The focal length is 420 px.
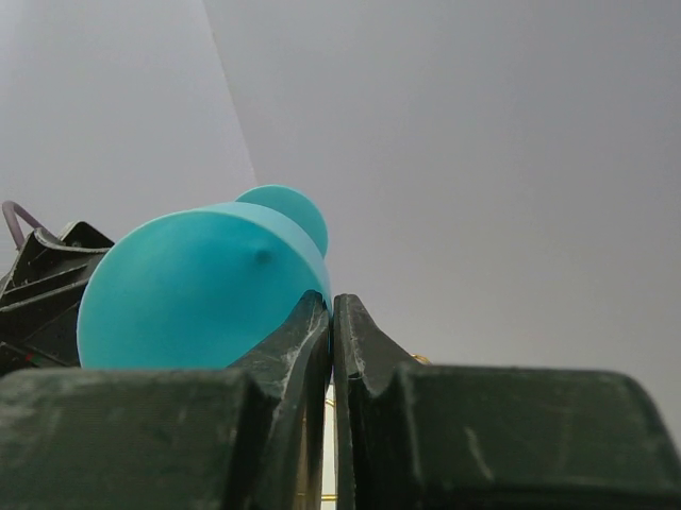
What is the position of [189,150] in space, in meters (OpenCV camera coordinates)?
(-0.273, -0.188, 0.768)

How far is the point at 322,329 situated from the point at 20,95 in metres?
0.689

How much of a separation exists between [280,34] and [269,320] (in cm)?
67.6

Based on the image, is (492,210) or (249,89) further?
(249,89)

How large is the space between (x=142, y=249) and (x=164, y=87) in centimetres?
70.7

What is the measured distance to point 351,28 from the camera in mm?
598

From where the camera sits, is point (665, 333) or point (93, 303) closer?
point (93, 303)

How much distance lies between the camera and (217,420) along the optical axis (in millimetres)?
31

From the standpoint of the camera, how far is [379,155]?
0.662 m

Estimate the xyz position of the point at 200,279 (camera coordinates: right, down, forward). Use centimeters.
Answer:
(-4.1, 0.9, 12.6)

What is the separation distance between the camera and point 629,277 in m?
0.501

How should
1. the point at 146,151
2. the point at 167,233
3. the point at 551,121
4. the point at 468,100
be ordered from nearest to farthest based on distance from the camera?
the point at 167,233, the point at 551,121, the point at 468,100, the point at 146,151

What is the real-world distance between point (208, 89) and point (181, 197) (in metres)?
0.211

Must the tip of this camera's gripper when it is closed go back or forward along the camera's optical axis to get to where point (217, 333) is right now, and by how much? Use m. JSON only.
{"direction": "back", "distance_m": 0.020}

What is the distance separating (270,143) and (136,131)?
0.778 feet

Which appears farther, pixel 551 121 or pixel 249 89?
pixel 249 89

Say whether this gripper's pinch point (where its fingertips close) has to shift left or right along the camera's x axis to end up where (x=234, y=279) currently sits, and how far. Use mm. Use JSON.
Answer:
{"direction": "left", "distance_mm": 29}

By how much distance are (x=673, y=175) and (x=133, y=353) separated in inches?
20.70

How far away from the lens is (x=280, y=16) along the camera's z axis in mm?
668

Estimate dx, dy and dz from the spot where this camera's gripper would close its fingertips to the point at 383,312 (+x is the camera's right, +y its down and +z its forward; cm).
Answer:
(9.1, 9.9, 65.7)

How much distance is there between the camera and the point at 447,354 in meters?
0.745

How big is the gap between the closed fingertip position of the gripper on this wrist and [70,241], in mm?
289

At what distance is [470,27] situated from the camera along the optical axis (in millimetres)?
499

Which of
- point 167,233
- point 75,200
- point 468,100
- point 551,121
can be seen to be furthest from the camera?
point 75,200

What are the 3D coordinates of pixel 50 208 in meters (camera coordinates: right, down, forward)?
(-0.427, -0.064, 0.614)

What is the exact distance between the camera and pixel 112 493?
1.09 inches

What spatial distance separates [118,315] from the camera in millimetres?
128
